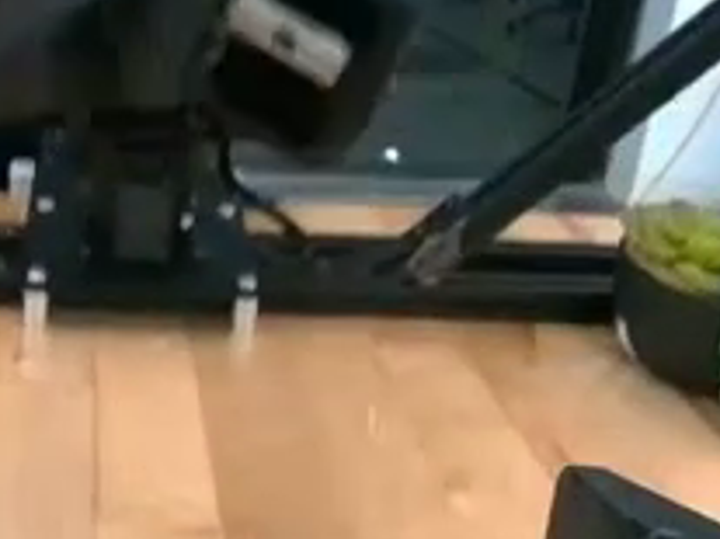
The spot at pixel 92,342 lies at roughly 0.532 m from the camera.
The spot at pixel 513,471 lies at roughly 0.480 m from the camera.
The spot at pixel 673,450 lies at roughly 0.517 m from the camera.
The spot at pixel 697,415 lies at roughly 0.553 m from the camera.
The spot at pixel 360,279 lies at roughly 0.602 m from the camera.
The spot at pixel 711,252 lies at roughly 0.554 m from the camera.
